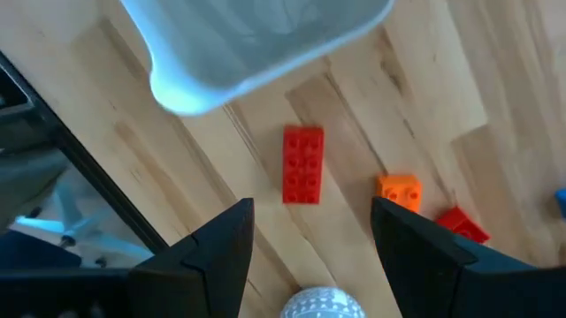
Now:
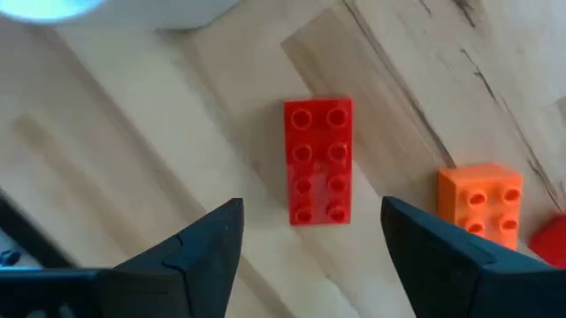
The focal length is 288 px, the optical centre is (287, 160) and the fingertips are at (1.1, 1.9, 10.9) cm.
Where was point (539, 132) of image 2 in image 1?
[440, 159]
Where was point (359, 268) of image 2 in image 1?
[325, 233]
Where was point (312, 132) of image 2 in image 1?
[299, 151]
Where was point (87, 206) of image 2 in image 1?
[156, 183]
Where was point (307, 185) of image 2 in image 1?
[294, 180]
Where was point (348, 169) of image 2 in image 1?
[319, 174]
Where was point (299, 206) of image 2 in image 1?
[288, 192]
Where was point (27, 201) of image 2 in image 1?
[117, 176]
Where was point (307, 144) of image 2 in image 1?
[295, 157]
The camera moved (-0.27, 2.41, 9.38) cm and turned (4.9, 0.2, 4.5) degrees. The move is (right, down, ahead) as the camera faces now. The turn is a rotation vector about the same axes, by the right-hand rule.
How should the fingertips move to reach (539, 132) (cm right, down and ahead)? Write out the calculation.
Same point in image 1: (440, 159)
Lens distortion: small
Without the rotation = (440, 159) rotated by (-4.9, -0.2, -4.5) degrees = (439, 172)
Disparity in x = 439 - 539 = -100 px
Pixels from centre = 439 - 287 = 152 px
Depth = (focal length * move right - pixels from centre * move ahead) / disparity = (288 * (-0.27) - 152 * 9.38) / (-100) = (-77.76 - 1425.76) / (-100) = -1503.52 / (-100) = 15.0 cm
Right of the camera = (x - centre x) * depth / focal length = (539 - 287) * 15.0 / 288 = 13.1 cm
Down from the camera = (y - centre y) * depth / focal length = (132 - 160) * 15.0 / 288 = -1.5 cm
Offset = (right, down, depth) - fingertips = (13.1, -1.5, 15.0) - (1.1, 1.9, 10.9) = (12.0, -3.4, 4.1) cm
If I closed now, would that point be between the fingertips? no
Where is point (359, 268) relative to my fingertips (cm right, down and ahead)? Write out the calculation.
Same point in image 1: (325, 233)
Lens distortion: small
Without the rotation = (325, 233) rotated by (-4.9, -0.2, -4.5) degrees = (332, 257)
Disparity in x = 332 - 359 = -27 px
Pixels from centre = 332 - 287 = 45 px
Depth = (focal length * move right - pixels from centre * move ahead) / disparity = (288 * (-0.27) - 45 * 9.38) / (-27) = (-77.76 - 422.1) / (-27) = -499.86 / (-27) = 18.5 cm
Right of the camera = (x - centre x) * depth / focal length = (359 - 287) * 18.5 / 288 = 4.6 cm
Down from the camera = (y - centre y) * depth / focal length = (268 - 160) * 18.5 / 288 = 6.9 cm
Offset = (right, down, depth) - fingertips = (4.6, 6.9, 18.5) - (1.1, 1.9, 10.9) = (3.5, 5.0, 7.6) cm
If I closed now, would that point be between the fingertips? no
